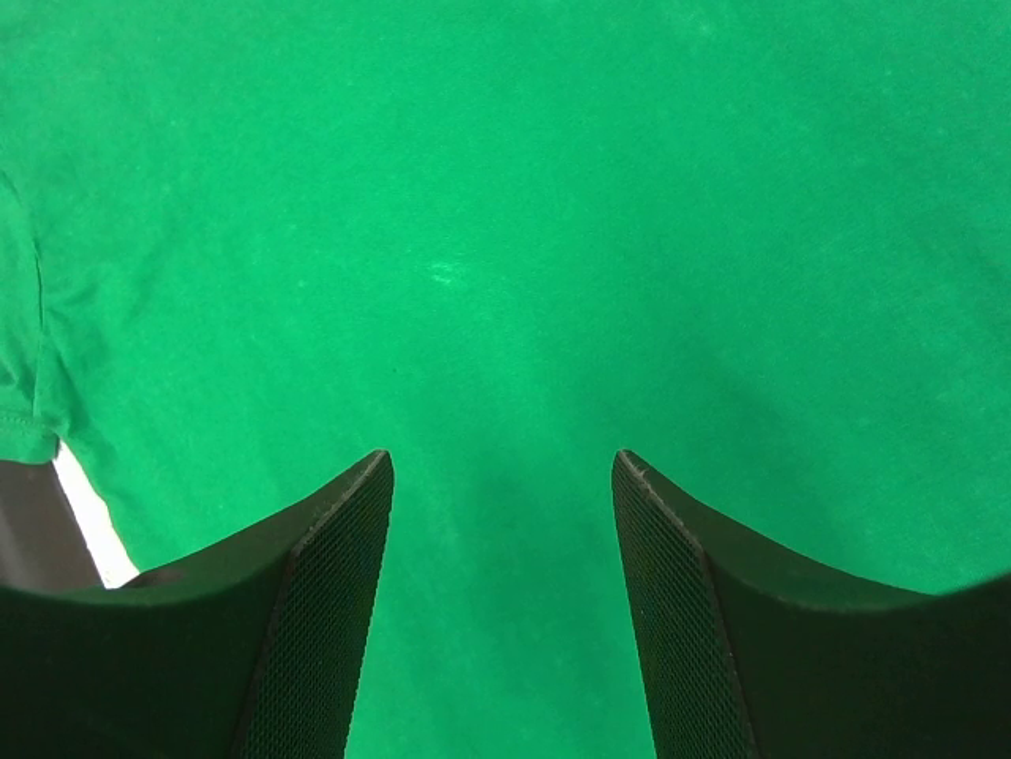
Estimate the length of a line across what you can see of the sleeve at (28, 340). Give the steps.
Real size ≈ 12.1 cm
Endpoints: (28, 223), (28, 462)
Size in pixels = 462 - 223 = 239 px
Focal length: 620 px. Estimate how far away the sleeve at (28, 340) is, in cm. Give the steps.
Distance = focal length · real size / size in pixels = 620 · 12.1 / 239 = 31.4 cm
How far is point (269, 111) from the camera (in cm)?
26.9
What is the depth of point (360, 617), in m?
0.119
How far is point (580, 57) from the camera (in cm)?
22.2
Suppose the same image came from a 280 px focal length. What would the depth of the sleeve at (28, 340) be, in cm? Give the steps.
Distance = focal length · real size / size in pixels = 280 · 12.1 / 239 = 14.2 cm
